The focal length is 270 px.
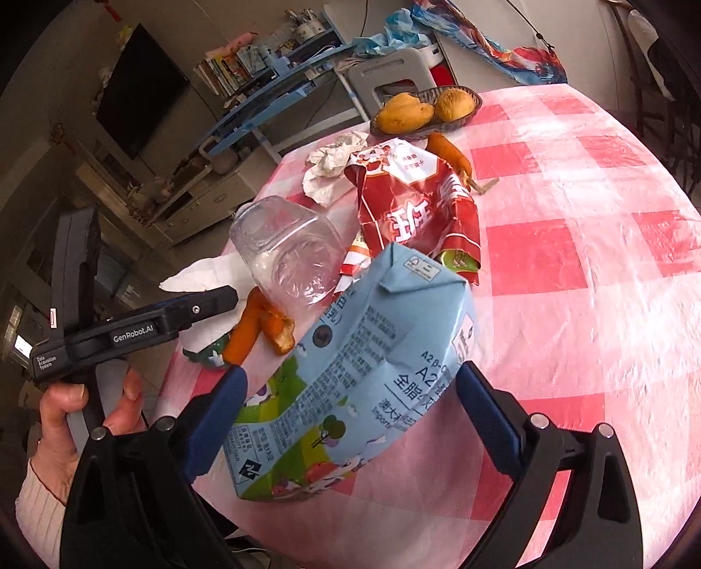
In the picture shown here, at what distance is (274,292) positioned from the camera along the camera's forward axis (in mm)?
159

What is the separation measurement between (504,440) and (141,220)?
291.5cm

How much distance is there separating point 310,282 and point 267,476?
11.2 cm

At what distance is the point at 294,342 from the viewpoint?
0.170m

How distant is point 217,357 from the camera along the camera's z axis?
18.3cm

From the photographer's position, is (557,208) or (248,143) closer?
(557,208)

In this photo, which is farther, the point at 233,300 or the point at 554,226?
the point at 233,300

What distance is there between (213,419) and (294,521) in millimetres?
78

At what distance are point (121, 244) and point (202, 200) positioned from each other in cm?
293.3

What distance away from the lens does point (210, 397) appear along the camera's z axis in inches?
3.20

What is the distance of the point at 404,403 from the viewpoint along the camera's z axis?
80 mm

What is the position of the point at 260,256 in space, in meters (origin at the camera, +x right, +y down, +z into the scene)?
(-0.052, -0.022, 0.150)

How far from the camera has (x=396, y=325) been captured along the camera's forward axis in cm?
9.2

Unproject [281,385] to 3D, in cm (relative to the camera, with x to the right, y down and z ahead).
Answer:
(-3.1, 4.2, 11.5)

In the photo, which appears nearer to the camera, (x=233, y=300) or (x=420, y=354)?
(x=420, y=354)

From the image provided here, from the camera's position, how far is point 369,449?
0.081m

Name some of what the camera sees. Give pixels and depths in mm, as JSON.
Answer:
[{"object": "red snack bag", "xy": [416, 209], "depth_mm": 150}, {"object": "carrot", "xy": [451, 151], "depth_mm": 175}, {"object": "crushed blue milk carton", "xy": [351, 363], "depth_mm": 97}]

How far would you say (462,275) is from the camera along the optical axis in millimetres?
124
